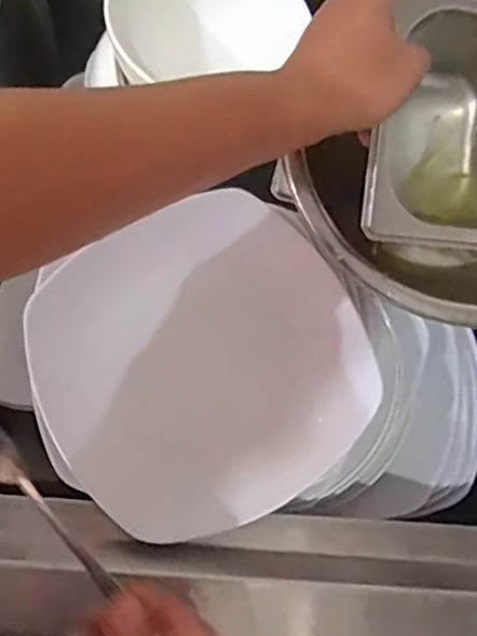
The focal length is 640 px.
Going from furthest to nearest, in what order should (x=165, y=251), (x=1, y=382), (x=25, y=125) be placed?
(x=1, y=382) > (x=165, y=251) > (x=25, y=125)

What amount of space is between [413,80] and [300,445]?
24.7cm

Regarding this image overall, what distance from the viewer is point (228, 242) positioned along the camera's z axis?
1.651 feet

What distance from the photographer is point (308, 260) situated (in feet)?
1.620

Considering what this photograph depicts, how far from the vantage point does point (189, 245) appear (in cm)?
50.2

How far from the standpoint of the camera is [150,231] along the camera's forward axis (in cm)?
49.7

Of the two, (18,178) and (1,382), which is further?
(1,382)

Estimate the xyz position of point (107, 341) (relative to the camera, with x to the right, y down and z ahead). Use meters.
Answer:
(-0.103, 0.019, 0.495)

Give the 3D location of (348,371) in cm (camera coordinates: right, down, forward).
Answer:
(7.6, 3.7, 46.5)

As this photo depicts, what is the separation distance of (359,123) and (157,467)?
272mm

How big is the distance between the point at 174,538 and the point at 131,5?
43.4cm

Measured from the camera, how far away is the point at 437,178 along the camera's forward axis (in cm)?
53.8

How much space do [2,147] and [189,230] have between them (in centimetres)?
26.1

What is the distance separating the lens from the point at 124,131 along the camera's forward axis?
0.908ft

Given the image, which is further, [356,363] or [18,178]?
[356,363]

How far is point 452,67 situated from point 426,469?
1.069 feet

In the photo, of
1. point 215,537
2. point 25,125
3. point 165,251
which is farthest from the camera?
point 165,251

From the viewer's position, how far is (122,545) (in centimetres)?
43.8

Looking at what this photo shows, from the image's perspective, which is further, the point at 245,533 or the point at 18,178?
the point at 245,533

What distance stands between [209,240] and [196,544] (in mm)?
222

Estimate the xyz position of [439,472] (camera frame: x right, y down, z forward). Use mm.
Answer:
(160, 123, 544)

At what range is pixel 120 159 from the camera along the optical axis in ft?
0.928

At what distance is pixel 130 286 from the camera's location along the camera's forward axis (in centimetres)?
49.9
